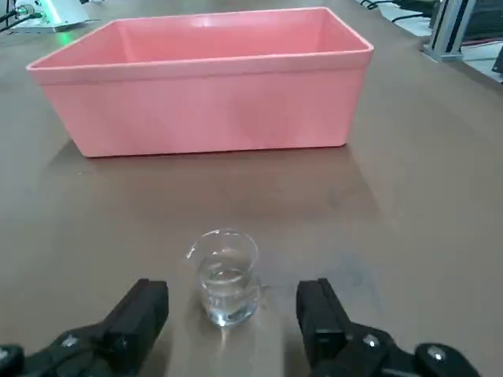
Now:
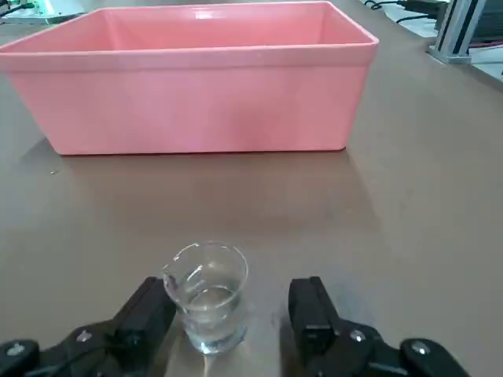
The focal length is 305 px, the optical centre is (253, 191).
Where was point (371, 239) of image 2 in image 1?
[369, 223]
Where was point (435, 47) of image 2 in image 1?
[429, 46]
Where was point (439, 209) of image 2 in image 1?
[430, 196]
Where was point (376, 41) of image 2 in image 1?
[372, 47]
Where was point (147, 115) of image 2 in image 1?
[165, 119]
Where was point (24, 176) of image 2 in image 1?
[56, 177]
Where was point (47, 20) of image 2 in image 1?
[54, 29]
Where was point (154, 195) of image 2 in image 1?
[174, 190]
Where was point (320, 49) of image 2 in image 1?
[320, 57]
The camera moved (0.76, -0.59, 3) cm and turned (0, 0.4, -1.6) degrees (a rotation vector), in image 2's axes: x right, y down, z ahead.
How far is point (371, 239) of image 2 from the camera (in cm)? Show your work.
Same point in image 1: (369, 223)
Lens distortion: small
With the camera's turn undone = (369, 223) rotated by (0, -0.4, 1.6) degrees = (366, 226)
Parallax in y = 226 - 239 = -13 px
Pixels from centre = 226 - 191 = 35 px
Depth = (focal length * move down - pixels from centre * move ahead) / parallax = (305 * (-0.59) - 35 * 3) / (-13) = (-179.95 - 105) / (-13) = -284.95 / (-13) = 21.9 cm
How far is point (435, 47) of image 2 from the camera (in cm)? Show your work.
Same point in image 1: (429, 46)
Lens distortion: small
With the camera's turn undone = (429, 46) rotated by (0, -0.4, 1.6) degrees = (430, 52)
Parallax in x = 430 - 435 = -5 px, too small to triangulate
Estimated depth ≈ 55.8 cm
